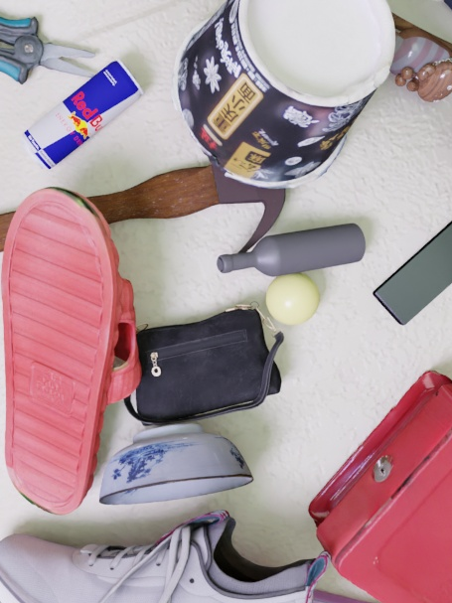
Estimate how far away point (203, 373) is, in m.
0.655
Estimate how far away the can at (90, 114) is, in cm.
66.8
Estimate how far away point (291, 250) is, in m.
0.647
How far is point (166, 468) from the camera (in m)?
0.647
